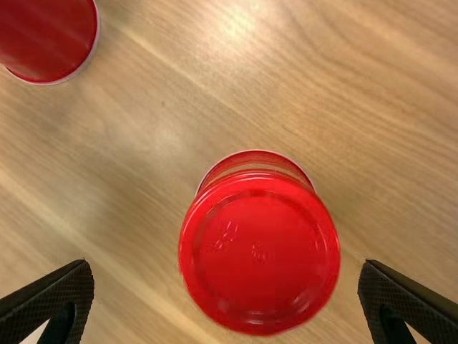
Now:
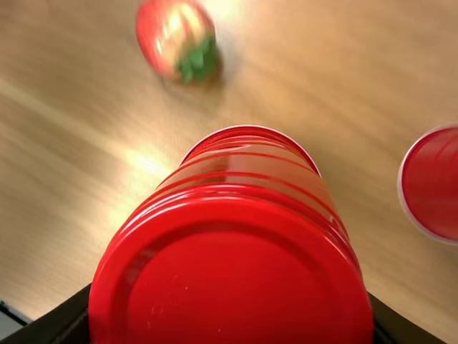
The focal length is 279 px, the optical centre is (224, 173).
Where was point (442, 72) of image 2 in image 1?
out of view
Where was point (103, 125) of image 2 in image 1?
[152, 279]
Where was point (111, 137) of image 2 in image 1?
[161, 293]
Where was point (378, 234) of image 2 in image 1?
out of view
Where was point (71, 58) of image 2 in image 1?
[124, 194]
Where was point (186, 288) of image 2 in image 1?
moved
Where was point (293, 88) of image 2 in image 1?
hidden
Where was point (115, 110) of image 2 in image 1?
[169, 264]
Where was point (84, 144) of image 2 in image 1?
[129, 295]
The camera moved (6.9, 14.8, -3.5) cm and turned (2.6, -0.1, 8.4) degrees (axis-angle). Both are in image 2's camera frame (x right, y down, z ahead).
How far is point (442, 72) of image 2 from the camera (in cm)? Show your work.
Same point in image 1: out of view, so can't triangulate
Depth ≈ 22.8 cm
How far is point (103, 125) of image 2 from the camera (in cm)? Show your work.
Same point in image 1: (152, 279)
Lens distortion: small
Corrected for the turn = (152, 279) rotated by (-2.6, 0.1, -8.4) degrees = (169, 303)
Parallax in y = 303 − 125 = 178 px
Pixels from centre = 303 − 173 = 130 px
Depth = (focal length × move down − pixels from centre × move ahead) ÷ parallax = (279 × 14.8 − 130 × (-3.5)) ÷ 178 = (4129.2 − (-455)) ÷ 178 = 4584.2 ÷ 178 = 25.8 cm
